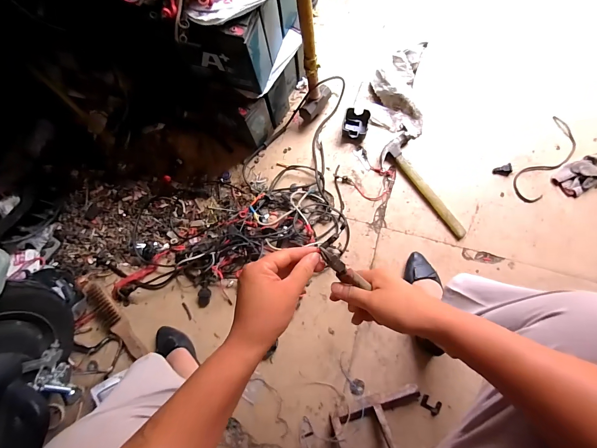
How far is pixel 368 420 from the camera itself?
709 millimetres

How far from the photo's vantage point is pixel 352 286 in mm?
355

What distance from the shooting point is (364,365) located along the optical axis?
73.1 centimetres

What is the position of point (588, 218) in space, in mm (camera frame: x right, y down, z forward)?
(786, -14, 761)

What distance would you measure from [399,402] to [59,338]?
2.550ft

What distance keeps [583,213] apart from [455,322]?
0.793m

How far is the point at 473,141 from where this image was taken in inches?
33.41

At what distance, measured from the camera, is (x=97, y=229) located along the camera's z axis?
84.0 cm

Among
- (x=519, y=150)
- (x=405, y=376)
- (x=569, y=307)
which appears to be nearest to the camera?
(x=569, y=307)

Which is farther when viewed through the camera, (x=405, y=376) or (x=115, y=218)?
(x=115, y=218)

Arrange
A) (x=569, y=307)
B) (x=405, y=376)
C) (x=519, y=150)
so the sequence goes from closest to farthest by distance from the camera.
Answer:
(x=569, y=307) → (x=405, y=376) → (x=519, y=150)

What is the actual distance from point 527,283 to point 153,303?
38.59 inches

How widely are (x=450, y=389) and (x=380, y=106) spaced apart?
76.8 cm

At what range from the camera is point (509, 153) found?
2.679 feet

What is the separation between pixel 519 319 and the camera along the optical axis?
36.8 cm

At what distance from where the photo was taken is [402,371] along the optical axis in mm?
724

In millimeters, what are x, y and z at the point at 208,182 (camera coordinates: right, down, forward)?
(-253, -121, 858)

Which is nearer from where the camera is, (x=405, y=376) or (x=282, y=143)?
(x=405, y=376)

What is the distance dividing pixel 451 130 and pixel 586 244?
1.546 feet

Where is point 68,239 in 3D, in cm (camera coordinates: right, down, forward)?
(-61.7, 4.1, 83.5)

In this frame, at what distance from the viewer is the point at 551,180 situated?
31.17 inches

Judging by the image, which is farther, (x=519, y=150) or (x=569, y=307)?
(x=519, y=150)

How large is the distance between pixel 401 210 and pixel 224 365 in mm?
643
